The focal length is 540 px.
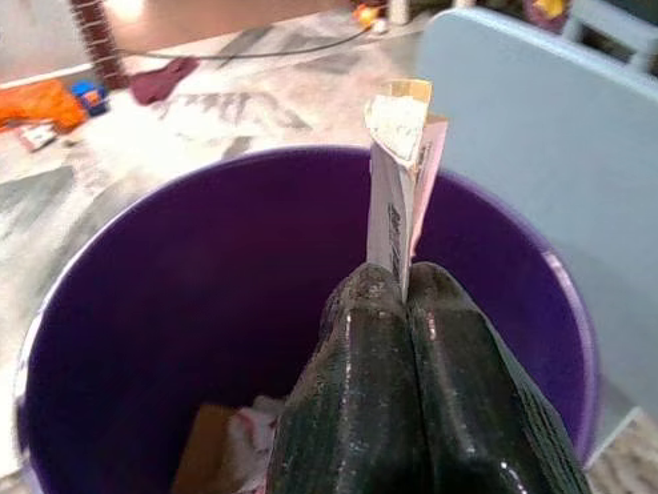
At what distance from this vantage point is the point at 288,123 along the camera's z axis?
1.49m

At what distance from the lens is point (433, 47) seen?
1.460 ft

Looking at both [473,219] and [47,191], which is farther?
[47,191]

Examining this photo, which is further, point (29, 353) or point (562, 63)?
point (562, 63)

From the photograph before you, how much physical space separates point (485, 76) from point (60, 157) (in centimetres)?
131.6

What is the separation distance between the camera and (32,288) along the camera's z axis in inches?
44.09

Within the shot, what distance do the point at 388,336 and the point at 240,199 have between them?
1.020 feet

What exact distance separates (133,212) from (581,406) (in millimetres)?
268

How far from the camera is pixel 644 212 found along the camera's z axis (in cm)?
34.2

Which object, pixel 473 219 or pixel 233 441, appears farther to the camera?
pixel 233 441

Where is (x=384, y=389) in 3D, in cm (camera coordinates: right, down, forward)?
(0.6, 1.6, 6.1)

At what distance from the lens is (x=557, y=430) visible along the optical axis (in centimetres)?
6.3

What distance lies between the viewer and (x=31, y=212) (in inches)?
50.64

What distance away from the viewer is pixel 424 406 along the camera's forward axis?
6.2 cm

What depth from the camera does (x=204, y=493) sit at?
41.3 cm

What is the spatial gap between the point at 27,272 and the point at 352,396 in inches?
49.69

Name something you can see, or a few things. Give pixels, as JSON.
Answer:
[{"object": "flattened carton", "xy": [398, 169]}]

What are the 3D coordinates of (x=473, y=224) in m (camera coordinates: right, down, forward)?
(0.090, -0.014, 0.333)
